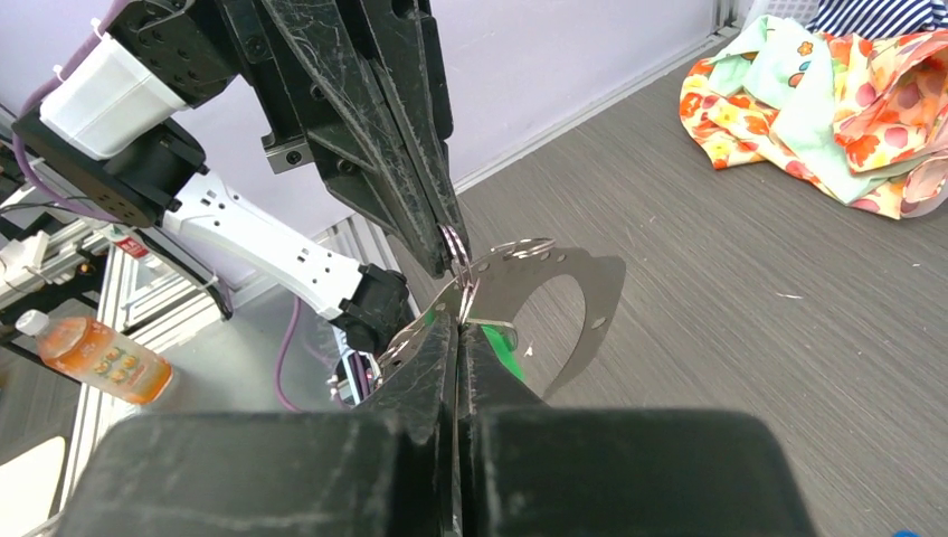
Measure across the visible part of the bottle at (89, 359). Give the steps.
True span ≈ 8.1 cm
Endpoints: (79, 381), (106, 325)
Apparent span = √((106 - 79)² + (381 - 325)²) = 62 px
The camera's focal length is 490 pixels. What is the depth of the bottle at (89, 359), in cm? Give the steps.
Distance from the camera = focal length · true span / apparent span = 490 · 8.1 / 62 = 64.0 cm
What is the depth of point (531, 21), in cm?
74.8
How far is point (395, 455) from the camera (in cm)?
4.0
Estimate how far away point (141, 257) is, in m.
1.00
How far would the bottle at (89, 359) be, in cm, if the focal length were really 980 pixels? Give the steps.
Distance from the camera = focal length · true span / apparent span = 980 · 8.1 / 62 = 128.0 cm
